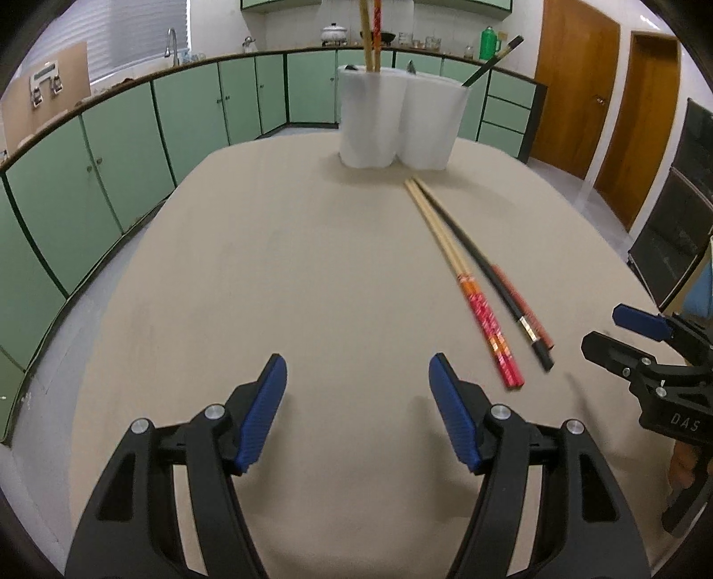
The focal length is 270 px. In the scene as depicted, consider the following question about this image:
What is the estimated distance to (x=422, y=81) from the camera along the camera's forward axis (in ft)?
0.708

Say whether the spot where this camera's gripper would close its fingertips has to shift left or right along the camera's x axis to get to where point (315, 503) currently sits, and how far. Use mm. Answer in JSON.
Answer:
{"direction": "left", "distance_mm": 19}

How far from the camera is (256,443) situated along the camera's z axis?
0.074 metres

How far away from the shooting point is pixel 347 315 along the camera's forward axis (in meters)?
0.162

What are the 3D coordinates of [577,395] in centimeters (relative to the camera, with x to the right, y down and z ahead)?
(13.9, 6.5, 12.4)

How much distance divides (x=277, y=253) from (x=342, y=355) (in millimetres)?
97

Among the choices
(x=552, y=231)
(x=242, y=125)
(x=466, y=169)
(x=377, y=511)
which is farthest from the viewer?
(x=242, y=125)

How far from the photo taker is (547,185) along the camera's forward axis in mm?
335

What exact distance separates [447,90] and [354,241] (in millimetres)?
202

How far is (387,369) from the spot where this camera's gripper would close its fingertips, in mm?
18

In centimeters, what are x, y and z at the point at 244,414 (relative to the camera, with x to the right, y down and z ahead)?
(-3.6, 3.9, 7.5)

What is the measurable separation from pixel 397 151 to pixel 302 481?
1.105 ft

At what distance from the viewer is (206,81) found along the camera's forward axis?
1.031 metres

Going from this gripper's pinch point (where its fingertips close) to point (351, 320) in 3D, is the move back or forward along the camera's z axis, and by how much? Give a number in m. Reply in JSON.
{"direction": "forward", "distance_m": 0.029}

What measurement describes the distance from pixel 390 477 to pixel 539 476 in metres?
0.081

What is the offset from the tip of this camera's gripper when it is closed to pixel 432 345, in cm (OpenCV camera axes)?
(4.2, -0.5, 1.9)

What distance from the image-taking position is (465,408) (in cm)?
7.8

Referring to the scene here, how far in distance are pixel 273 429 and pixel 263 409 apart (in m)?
0.039

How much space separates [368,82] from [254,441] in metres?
0.291

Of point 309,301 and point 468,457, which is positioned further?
point 309,301

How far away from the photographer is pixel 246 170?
30.1 centimetres

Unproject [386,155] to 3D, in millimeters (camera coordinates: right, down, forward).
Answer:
(32, -161, 292)

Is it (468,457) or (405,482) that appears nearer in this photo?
(468,457)

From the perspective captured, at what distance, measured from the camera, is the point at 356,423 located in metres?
0.120

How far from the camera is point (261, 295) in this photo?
170 mm

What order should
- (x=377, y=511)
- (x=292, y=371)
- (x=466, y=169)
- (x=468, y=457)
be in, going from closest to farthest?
1. (x=468, y=457)
2. (x=377, y=511)
3. (x=292, y=371)
4. (x=466, y=169)

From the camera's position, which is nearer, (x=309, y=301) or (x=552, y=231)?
(x=309, y=301)
